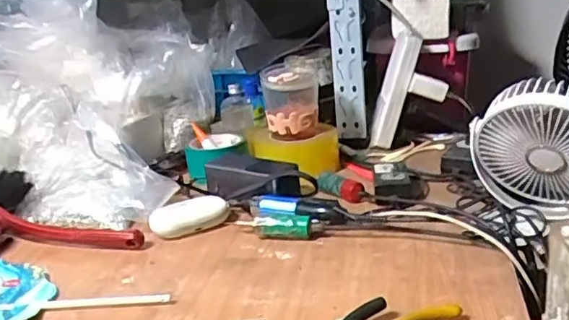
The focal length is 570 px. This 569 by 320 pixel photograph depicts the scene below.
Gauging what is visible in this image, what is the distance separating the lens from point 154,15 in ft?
3.518

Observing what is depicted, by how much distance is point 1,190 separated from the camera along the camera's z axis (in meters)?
0.785

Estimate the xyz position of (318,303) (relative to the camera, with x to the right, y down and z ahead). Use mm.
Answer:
(31, 130, 513)

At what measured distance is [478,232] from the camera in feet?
1.945

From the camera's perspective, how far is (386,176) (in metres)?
0.722

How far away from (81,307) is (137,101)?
1.411ft

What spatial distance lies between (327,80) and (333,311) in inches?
19.68

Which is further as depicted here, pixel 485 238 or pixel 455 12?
pixel 455 12

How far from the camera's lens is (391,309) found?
499 millimetres

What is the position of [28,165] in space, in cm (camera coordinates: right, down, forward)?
(-34.3, 0.7, 78.4)

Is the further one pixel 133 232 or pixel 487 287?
pixel 133 232

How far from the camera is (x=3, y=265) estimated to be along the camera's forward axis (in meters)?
0.622

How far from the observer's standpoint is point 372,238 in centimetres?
62.0

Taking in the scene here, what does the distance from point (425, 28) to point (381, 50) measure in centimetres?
7.7

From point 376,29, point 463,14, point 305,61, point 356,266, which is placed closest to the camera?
point 356,266

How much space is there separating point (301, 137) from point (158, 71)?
26.8 centimetres

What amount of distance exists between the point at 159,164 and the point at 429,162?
16.16 inches

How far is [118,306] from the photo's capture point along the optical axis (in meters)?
0.539

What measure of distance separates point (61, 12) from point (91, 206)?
34.0 cm

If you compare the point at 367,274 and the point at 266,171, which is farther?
the point at 266,171

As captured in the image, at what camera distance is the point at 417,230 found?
614 mm

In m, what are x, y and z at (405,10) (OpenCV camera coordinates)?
(0.193, -0.237, 0.907)

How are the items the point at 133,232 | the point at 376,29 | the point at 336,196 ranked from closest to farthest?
the point at 133,232 → the point at 336,196 → the point at 376,29
